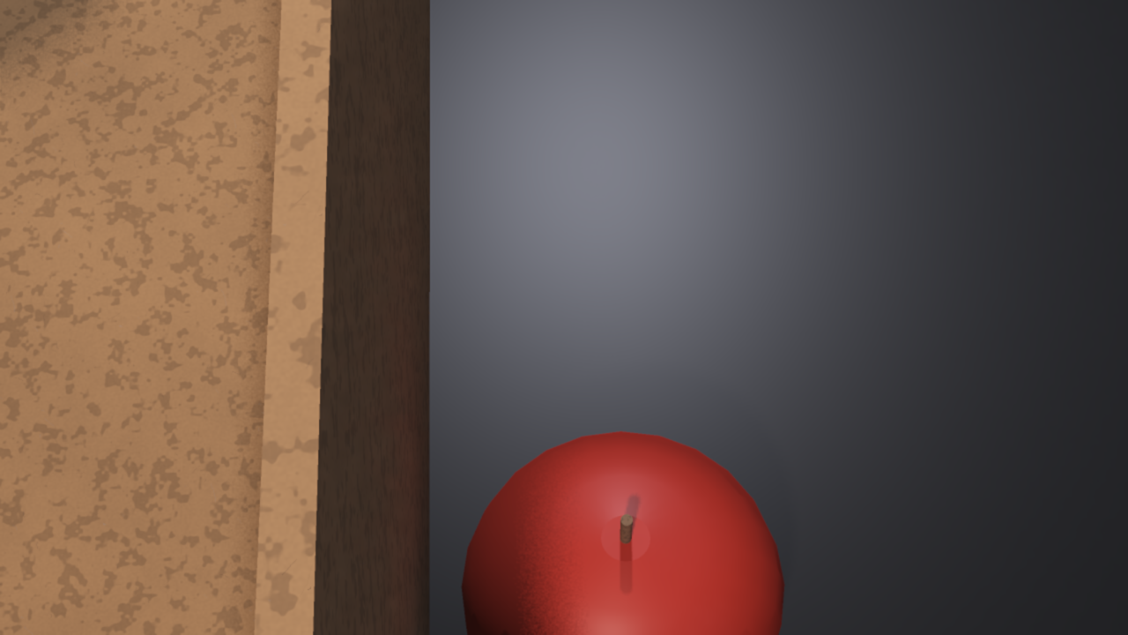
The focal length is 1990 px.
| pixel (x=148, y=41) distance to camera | 56 cm |
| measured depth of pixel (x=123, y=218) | 53 cm |
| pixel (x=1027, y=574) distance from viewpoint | 48 cm |
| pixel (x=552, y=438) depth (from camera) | 50 cm |
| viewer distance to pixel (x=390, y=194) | 40 cm |
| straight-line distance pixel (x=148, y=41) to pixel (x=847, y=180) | 20 cm |
